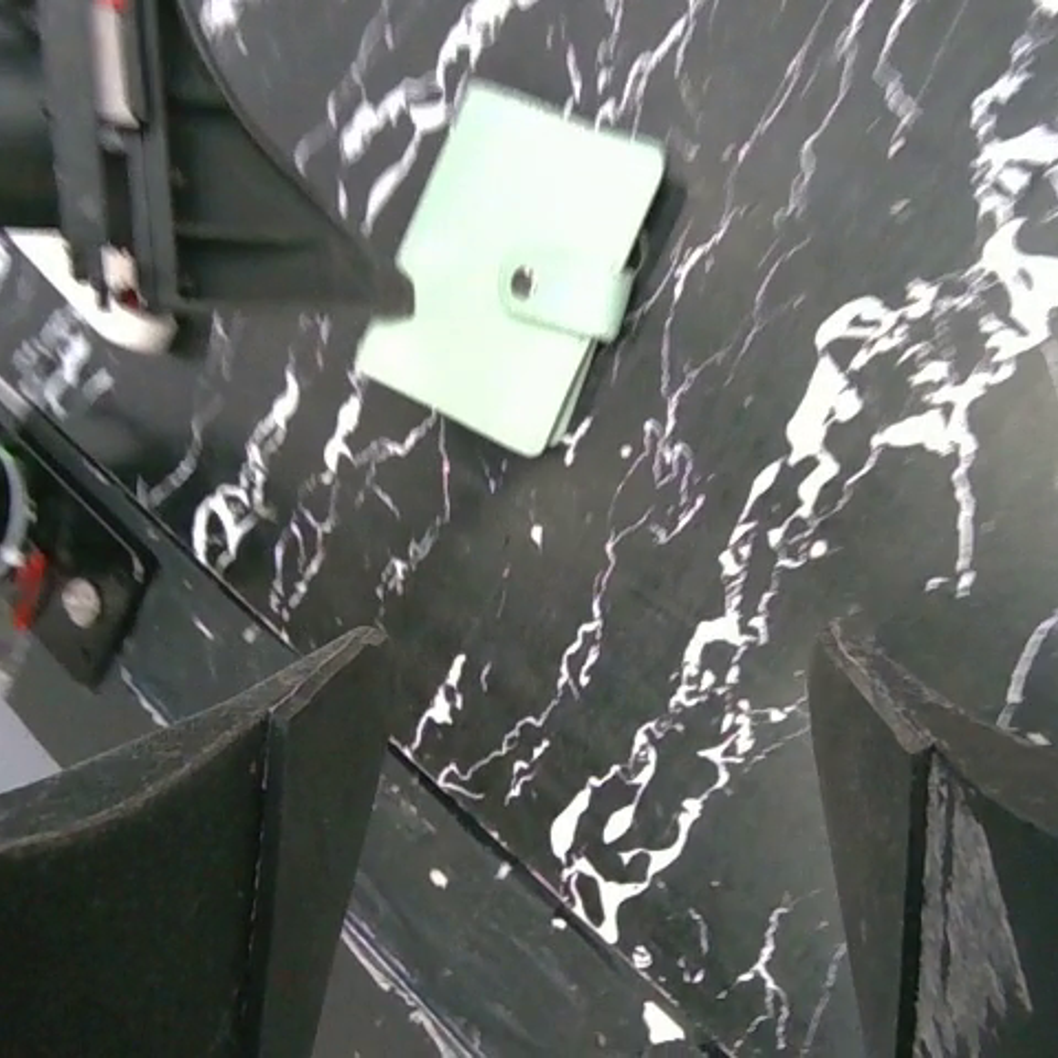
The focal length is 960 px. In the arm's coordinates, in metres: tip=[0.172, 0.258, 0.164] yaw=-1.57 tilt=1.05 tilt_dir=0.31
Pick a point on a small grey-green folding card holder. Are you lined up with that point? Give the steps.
Small grey-green folding card holder: pixel (543, 186)
Spot straight below the gripper: (851, 641)
Gap right in the image: about -0.089 m
Gap up in the image: about 0.147 m
Image right, in the arm's axes = (cos(yaw), sin(yaw)) = (cos(-1.57), sin(-1.57)) = (0.001, -1.000)
Image up, in the arm's axes = (-sin(yaw), cos(yaw)) = (1.000, 0.001)
Move = gap right * image right + gap up * image up = -0.089 * (0.001, -1.000) + 0.147 * (1.000, 0.001) = (0.147, 0.089) m
New position = tip + move = (0.172, 0.258) + (0.147, 0.089) = (0.319, 0.347) m
Length of the move = sqrt(0.147^2 + 0.089^2) = 0.172 m
Lined up (within 0.02 m)? 0.172 >= 0.02, so no
